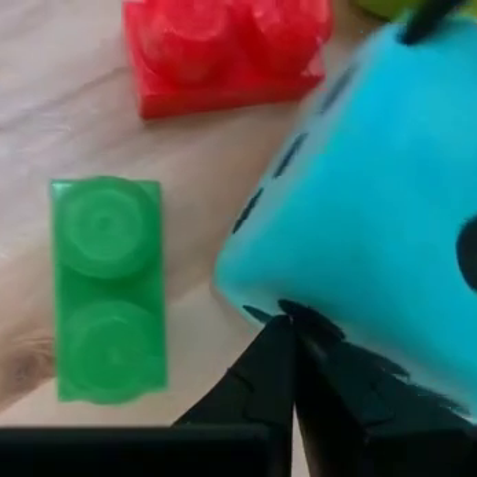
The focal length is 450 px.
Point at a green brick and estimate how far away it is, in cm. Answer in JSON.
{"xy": [110, 349], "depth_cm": 11.1}
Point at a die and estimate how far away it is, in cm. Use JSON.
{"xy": [432, 224], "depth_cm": 9.8}
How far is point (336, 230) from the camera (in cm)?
9.4
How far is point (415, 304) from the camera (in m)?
0.098
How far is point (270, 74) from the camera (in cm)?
14.6
